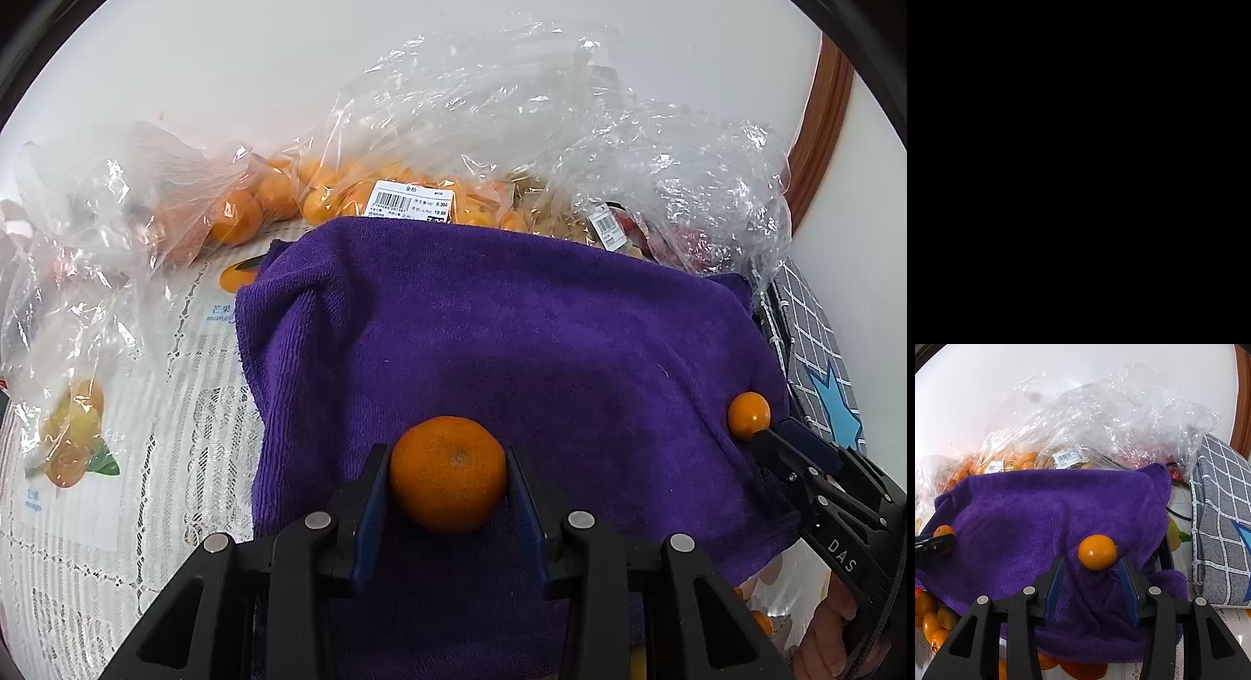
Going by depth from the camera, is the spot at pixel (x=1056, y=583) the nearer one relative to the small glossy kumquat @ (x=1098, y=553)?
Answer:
Yes
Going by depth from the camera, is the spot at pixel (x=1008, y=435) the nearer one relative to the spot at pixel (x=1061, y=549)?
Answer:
No
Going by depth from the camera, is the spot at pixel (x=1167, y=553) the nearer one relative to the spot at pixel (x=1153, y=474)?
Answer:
Yes
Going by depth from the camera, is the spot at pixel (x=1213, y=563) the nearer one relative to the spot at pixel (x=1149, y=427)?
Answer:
Yes
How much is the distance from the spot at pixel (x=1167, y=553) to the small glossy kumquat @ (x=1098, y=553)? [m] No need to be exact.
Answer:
roughly 0.06 meters
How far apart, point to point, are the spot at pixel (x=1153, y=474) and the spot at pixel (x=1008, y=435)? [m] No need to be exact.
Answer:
I'd say 0.31 meters.
